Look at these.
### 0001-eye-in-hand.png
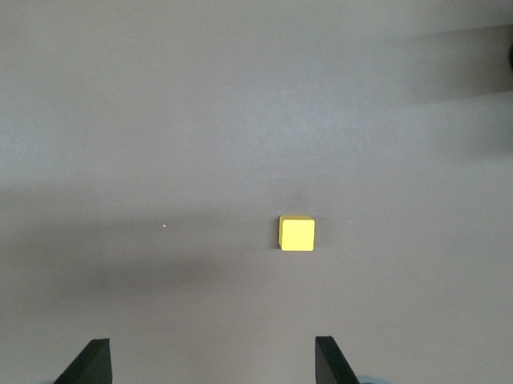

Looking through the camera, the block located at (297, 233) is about 22 inches away.
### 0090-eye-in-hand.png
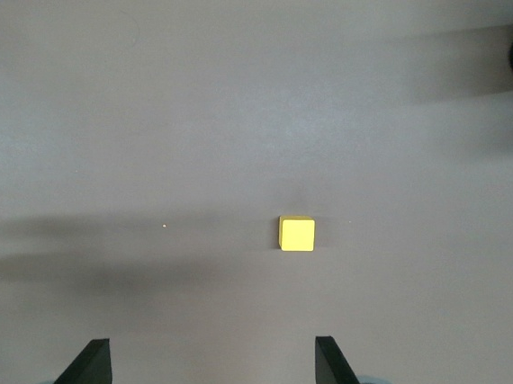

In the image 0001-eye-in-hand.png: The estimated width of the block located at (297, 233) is 2 inches.
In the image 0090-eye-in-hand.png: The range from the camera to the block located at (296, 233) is 22 inches.
